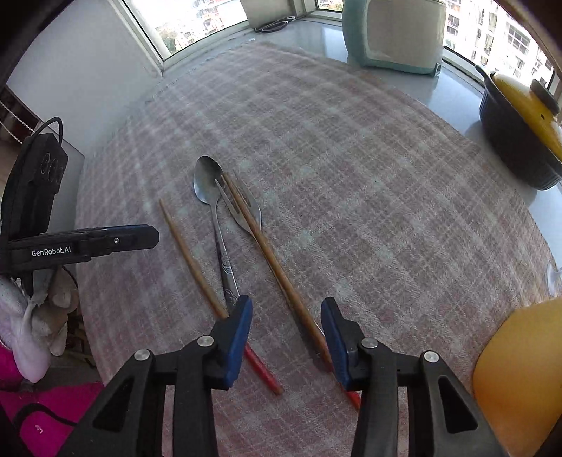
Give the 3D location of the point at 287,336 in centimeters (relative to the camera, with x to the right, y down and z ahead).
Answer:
(0.3, 6.5, 14.4)

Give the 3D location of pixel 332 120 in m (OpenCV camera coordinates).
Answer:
(0.052, -0.130, 0.195)

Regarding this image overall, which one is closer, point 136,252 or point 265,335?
point 265,335

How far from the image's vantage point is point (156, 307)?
0.174 metres

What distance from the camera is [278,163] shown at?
190 mm

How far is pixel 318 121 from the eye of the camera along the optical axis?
0.650 feet

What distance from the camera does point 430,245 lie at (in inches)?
5.49

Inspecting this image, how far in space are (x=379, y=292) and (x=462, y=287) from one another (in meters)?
0.073

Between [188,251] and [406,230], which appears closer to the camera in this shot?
[406,230]

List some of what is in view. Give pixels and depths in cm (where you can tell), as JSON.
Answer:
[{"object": "yellow container", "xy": [519, 379]}, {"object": "metal spoon", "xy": [210, 196], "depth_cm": 19.6}, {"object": "yellow lid", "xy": [530, 109]}, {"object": "fork", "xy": [239, 218], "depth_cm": 18.0}, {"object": "checked tablecloth", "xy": [351, 175], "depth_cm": 17.1}]

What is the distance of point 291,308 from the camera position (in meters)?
0.149

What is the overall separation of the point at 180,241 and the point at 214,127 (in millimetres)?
150

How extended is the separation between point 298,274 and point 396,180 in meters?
0.115

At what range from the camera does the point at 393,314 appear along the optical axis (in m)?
0.132

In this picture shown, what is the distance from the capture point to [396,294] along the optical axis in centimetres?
13.6

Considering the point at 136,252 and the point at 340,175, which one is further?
the point at 136,252

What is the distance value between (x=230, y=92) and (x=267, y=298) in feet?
0.950

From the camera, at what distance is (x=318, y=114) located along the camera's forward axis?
202mm
